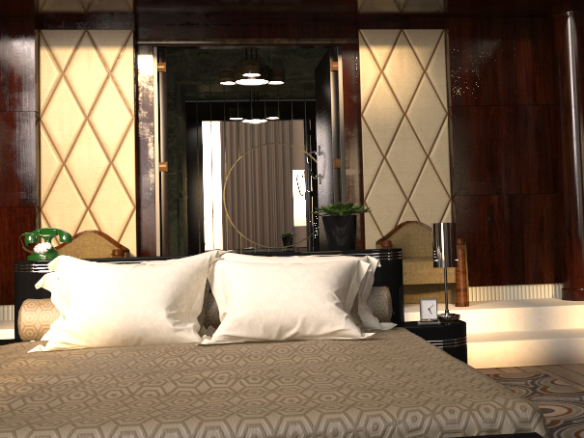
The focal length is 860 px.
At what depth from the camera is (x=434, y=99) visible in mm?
5772

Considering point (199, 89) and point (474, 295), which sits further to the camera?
point (199, 89)

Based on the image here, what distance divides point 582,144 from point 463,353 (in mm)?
2558

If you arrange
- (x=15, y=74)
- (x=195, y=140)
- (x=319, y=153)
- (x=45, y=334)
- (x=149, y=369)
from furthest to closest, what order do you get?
(x=195, y=140) → (x=319, y=153) → (x=15, y=74) → (x=45, y=334) → (x=149, y=369)

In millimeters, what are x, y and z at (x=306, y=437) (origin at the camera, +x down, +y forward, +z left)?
(395, 1568, -27)

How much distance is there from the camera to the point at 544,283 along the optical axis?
566 centimetres

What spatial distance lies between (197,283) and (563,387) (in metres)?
1.90

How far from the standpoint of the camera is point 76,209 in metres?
5.67

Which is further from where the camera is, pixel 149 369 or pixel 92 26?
pixel 92 26

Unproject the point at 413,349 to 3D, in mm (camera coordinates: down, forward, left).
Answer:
(374, 2443, -348)

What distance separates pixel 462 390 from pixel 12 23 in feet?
15.4

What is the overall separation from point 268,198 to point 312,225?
45 cm

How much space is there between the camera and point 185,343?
2.71 m

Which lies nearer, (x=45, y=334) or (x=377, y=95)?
(x=45, y=334)

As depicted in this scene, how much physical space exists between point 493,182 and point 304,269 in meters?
3.17

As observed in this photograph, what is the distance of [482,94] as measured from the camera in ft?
18.7

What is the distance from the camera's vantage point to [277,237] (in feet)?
25.0

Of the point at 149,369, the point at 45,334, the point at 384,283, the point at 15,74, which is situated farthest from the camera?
the point at 15,74

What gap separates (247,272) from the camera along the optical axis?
2815 mm

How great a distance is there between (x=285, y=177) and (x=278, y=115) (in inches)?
22.0

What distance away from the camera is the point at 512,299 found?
5.67 meters

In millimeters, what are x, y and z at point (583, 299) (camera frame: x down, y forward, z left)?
(512, 5295, -1840)

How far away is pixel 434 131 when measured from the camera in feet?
18.9
